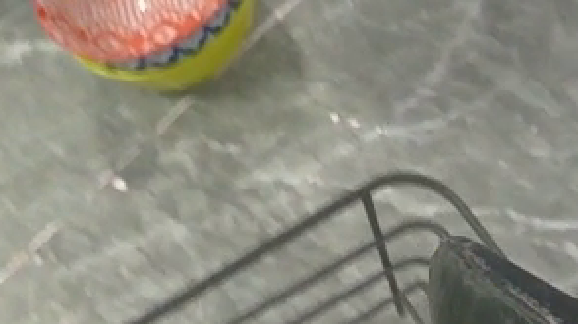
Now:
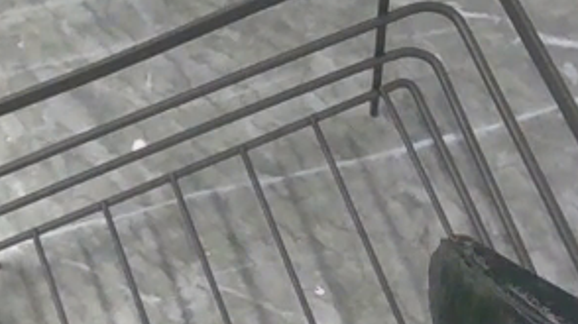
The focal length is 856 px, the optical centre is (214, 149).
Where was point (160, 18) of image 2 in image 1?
[203, 253]
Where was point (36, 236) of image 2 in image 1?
out of view
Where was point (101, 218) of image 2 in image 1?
out of view
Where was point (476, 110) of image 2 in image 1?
hidden
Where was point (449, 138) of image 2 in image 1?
out of view
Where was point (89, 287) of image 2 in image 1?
out of view
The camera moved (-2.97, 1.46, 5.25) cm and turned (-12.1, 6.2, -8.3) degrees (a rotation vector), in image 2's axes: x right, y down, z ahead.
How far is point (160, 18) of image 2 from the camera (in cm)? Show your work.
Match in image 1: (203, 253)
Lens distortion: small
Corrected for the turn = (203, 253) rotated by (12.1, -6.2, 8.3) degrees = (108, 63)
Parallax in x = 108 - 160 = -52 px
Pixels from centre = 108 - 214 = -106 px
Depth = (focal length * move right - pixels from centre * move ahead) / parallax = (856 * (-2.97) - (-106) * 5.25) / (-52) = (-2542.32 - (-556.5)) / (-52) = -1985.82 / (-52) = 38.2 cm
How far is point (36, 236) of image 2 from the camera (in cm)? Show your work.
Match in image 1: out of view, so can't triangulate
Depth by eye ≈ 36.4 cm
